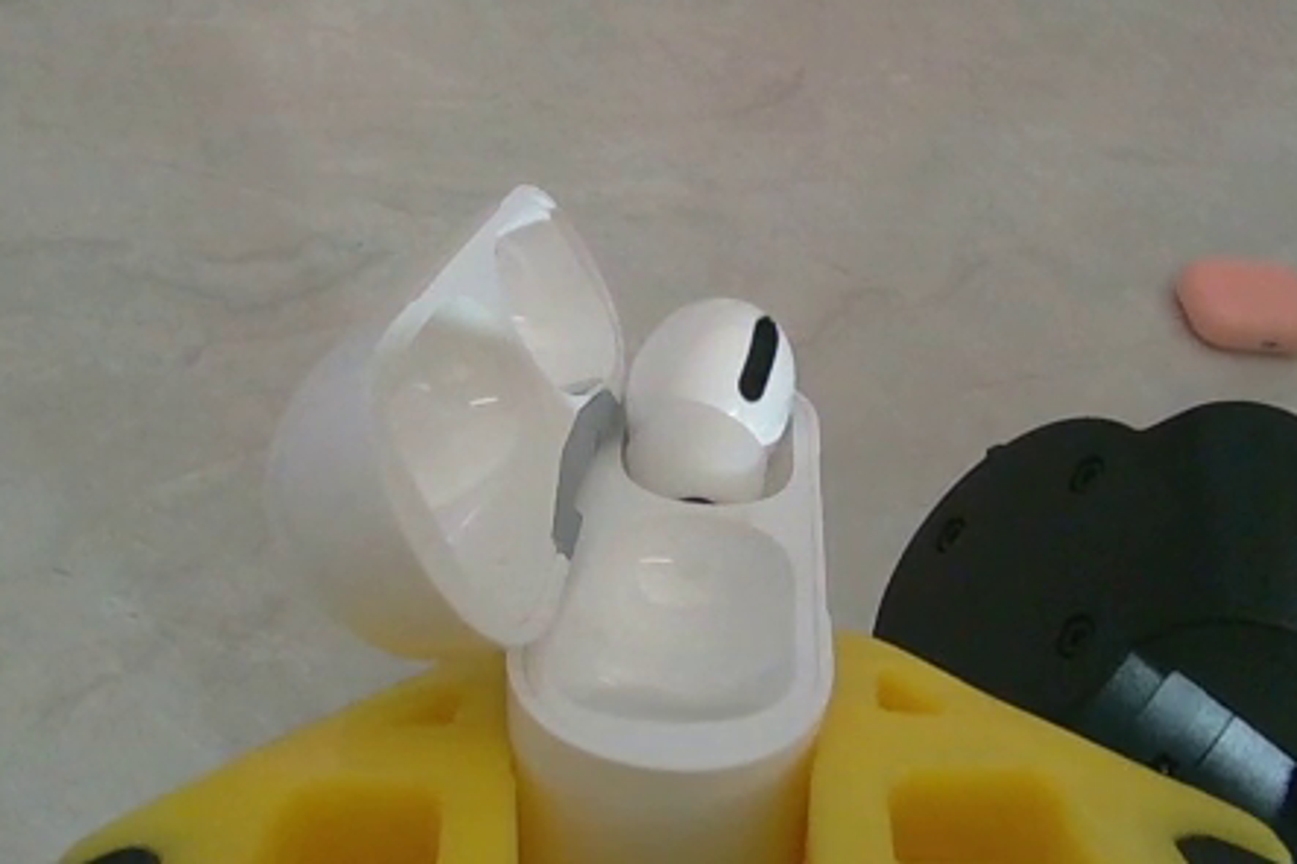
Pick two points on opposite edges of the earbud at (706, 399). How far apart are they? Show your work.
Real size ≈ 1.4 cm
Endpoints: (627, 396), (791, 404)
Size in the image = sqrt((791 - 627)^2 + (404 - 396)^2) = 164 px
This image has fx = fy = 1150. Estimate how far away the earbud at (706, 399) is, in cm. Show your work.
Distance = focal length * real size / size in the image = 1150 * 1.4 / 164 = 9.8 cm
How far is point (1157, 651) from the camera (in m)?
0.140
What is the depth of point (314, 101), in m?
0.512
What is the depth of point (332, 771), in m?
0.067
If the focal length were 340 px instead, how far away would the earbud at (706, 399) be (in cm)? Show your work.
Distance = focal length * real size / size in the image = 340 * 1.4 / 164 = 2.9 cm
